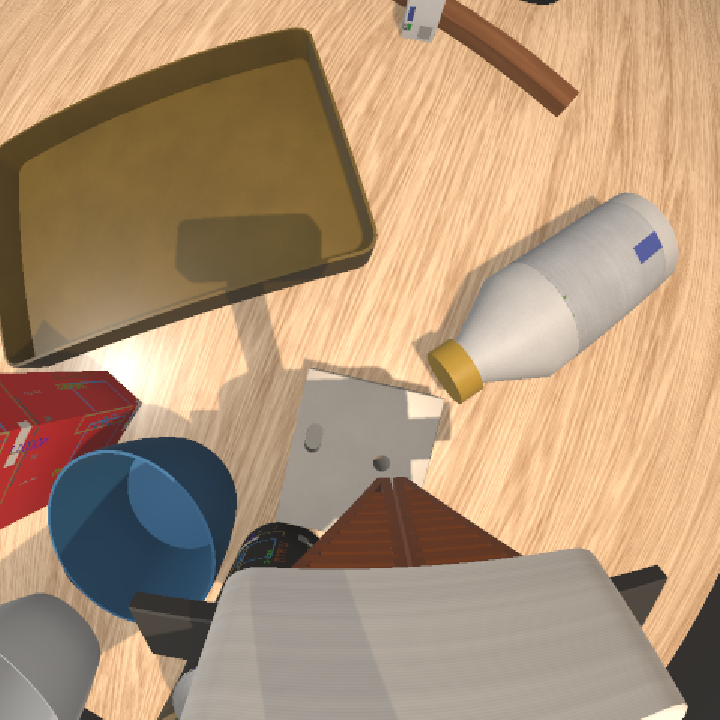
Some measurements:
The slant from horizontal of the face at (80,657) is 79 deg.
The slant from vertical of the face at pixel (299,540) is 0 deg.
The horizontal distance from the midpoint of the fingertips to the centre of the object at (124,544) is 11.6 centimetres.
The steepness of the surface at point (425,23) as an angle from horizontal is 90 deg.
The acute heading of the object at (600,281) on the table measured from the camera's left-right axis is 33 deg.
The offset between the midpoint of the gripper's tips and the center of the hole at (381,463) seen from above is 1.1 centimetres.
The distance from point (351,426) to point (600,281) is 14.2 centimetres.
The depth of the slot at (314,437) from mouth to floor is 1.0 centimetres.
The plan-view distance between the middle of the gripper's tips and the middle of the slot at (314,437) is 2.9 centimetres.
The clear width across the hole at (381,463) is 0.8 centimetres.
